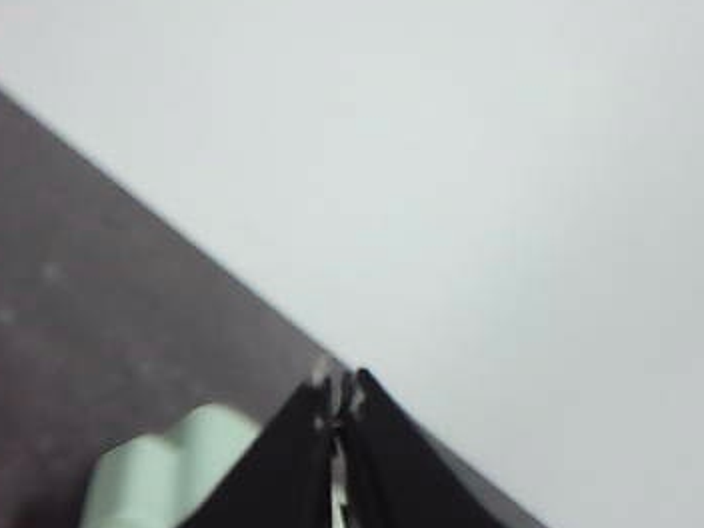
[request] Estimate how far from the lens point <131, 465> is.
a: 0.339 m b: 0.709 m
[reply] a: 0.339 m
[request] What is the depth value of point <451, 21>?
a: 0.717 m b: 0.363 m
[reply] a: 0.717 m
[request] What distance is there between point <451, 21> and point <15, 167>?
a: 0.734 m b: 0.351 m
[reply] b: 0.351 m
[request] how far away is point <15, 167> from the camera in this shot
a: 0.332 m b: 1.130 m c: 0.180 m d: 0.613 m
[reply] d: 0.613 m
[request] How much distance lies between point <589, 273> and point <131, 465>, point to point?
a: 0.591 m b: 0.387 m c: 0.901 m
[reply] a: 0.591 m
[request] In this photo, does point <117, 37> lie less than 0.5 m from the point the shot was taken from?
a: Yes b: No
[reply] b: No
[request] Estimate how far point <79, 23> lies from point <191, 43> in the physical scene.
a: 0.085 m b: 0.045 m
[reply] a: 0.085 m
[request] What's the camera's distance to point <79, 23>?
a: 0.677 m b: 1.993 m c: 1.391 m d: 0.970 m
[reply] a: 0.677 m
